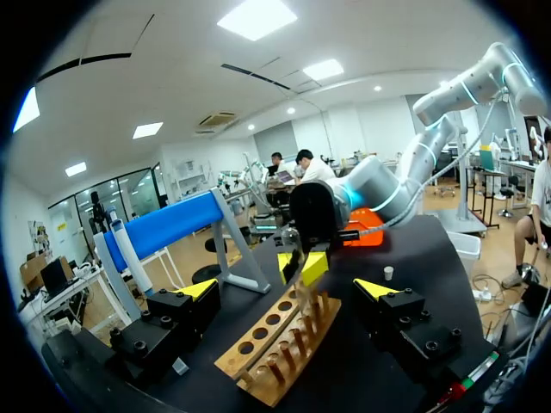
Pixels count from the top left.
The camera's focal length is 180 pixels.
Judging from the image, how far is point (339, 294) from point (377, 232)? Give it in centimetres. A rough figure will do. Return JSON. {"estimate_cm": 23}
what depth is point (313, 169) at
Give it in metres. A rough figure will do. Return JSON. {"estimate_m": 2.35}
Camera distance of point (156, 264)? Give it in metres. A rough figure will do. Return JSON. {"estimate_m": 2.76}
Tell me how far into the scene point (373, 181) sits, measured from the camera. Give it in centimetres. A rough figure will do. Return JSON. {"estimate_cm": 34}
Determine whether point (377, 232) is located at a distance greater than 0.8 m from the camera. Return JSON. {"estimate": false}
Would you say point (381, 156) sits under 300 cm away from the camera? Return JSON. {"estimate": false}
